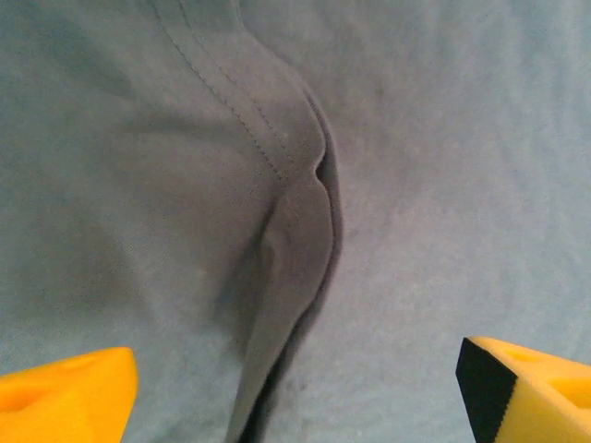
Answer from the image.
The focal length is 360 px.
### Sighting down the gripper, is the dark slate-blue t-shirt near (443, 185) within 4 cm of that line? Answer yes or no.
No

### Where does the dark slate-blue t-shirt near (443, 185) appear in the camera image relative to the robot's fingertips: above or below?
Above

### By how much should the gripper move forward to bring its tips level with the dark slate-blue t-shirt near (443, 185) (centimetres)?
7.1

